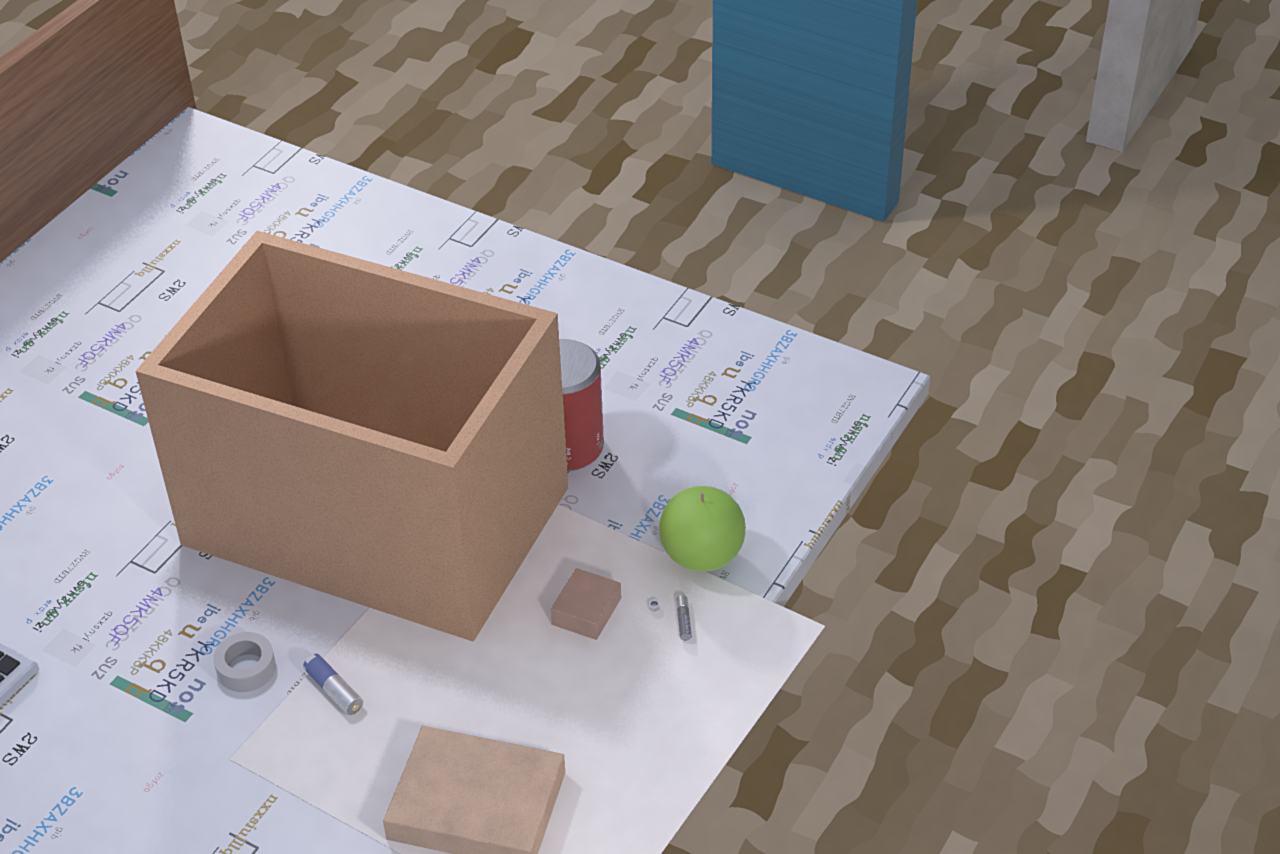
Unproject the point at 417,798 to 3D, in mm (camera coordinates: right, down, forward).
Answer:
(-179, 299, 1660)

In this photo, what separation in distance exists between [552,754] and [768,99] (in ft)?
5.853

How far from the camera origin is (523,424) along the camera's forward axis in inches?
70.00

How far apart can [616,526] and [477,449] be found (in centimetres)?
25.0

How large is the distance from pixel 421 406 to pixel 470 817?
43.6 centimetres

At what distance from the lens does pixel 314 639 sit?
5.955ft

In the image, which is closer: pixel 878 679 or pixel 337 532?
pixel 337 532

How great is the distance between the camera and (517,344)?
71.27 inches

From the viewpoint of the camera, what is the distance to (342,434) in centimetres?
168.3

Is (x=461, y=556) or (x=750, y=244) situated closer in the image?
(x=461, y=556)

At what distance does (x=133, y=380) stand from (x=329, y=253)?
32.7 centimetres

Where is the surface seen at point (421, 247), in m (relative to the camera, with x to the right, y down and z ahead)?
(-0.232, -0.191, 2.192)

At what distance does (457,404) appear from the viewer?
1899mm

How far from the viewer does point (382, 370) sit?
191.0 centimetres

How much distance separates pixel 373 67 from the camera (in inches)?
143.21

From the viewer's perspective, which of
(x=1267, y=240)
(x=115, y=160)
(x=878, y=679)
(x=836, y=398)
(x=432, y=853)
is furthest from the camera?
(x=1267, y=240)

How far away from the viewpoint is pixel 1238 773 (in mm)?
2545
